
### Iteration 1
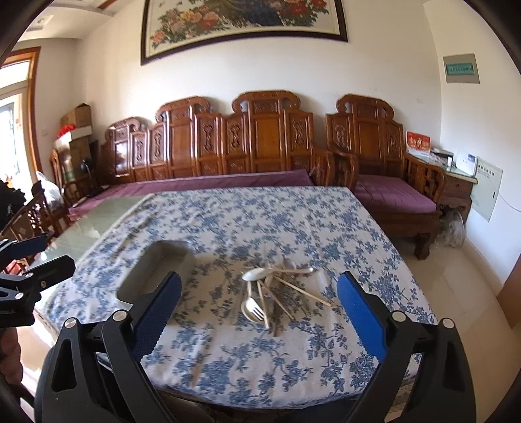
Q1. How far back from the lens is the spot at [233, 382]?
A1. 0.227m


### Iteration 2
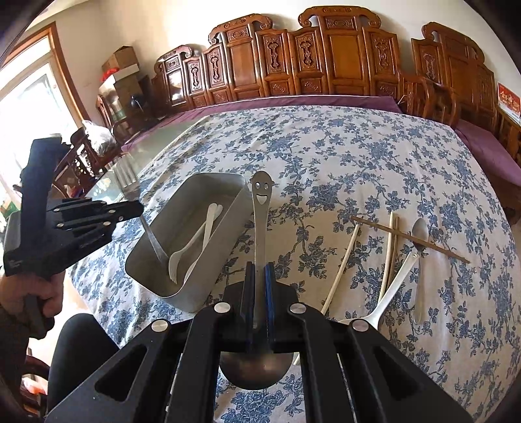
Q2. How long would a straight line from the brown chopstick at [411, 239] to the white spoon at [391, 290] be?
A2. 0.093m

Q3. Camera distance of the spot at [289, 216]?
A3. 0.296m

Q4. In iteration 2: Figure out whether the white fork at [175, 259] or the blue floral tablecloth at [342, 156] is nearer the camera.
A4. the white fork

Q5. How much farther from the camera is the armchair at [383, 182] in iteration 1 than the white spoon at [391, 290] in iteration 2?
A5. 1.024m

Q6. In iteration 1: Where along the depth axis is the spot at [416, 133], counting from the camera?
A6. 1.229m

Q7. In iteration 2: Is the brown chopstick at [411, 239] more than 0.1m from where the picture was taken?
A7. yes

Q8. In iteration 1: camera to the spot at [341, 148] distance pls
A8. 1.396m

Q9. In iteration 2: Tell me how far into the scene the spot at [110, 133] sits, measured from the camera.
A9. 1.422m

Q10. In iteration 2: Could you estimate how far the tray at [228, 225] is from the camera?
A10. 0.261m

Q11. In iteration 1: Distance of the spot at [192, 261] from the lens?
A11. 0.453m

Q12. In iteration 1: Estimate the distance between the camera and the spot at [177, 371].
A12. 0.235m

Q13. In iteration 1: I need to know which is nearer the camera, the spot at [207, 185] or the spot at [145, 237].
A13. the spot at [145, 237]

